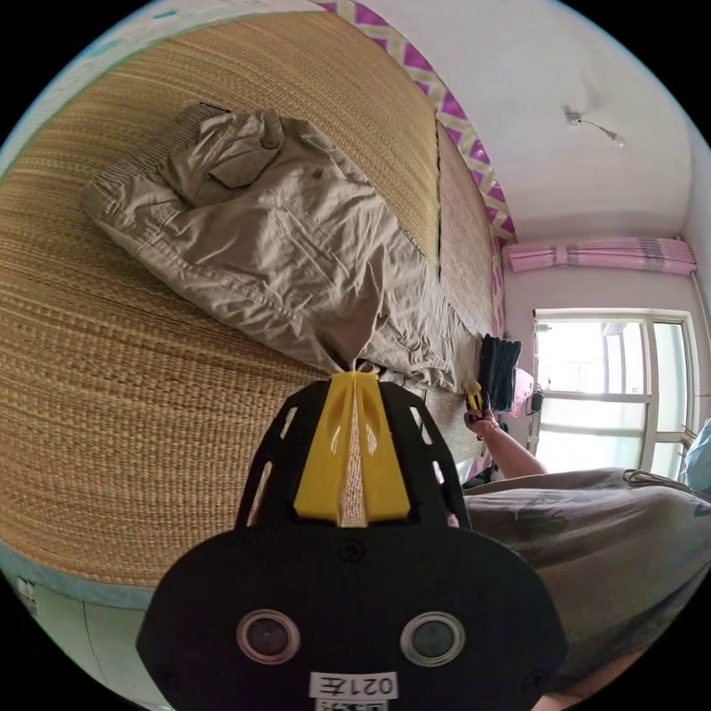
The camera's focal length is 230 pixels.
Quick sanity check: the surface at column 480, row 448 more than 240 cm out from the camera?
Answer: No
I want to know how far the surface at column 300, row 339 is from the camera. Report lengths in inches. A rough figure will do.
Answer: Its depth is about 12 in.
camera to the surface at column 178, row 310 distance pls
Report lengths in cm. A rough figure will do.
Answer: I'd say 23 cm.
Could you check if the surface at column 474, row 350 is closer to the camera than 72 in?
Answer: Yes
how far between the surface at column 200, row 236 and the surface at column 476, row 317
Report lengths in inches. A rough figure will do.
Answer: About 51 in, straight-line.
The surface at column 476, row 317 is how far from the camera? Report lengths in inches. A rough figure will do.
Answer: Around 46 in.
